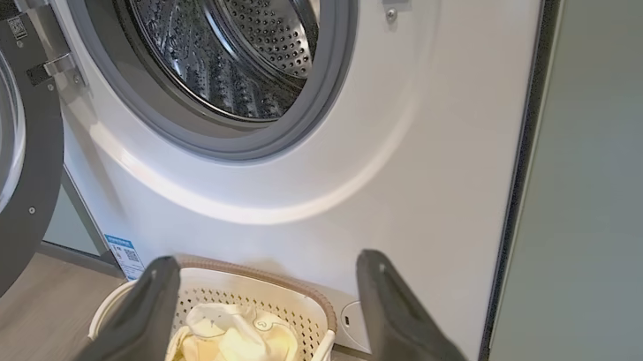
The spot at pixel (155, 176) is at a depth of 21.7 inches.
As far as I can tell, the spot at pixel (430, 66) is 13.2 inches from the camera.
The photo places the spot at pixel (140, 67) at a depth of 20.0 inches.
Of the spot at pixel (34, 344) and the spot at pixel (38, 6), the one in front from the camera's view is the spot at pixel (38, 6).
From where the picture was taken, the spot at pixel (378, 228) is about 17.4 inches away.
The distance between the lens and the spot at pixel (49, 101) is 18.6 inches.
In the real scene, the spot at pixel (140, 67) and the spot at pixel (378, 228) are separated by 13.3 inches, point to point.
